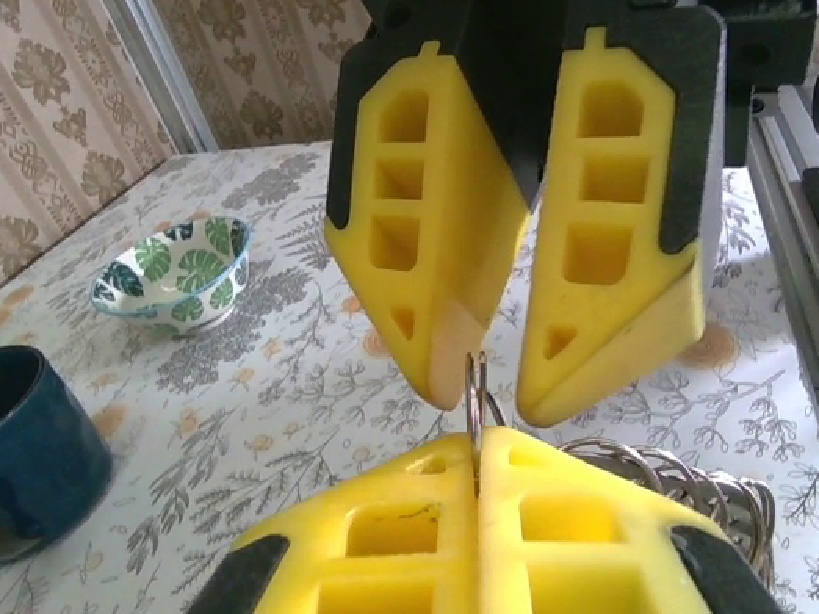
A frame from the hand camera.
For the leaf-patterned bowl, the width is 4.5 in.
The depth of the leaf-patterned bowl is 20.1 in.
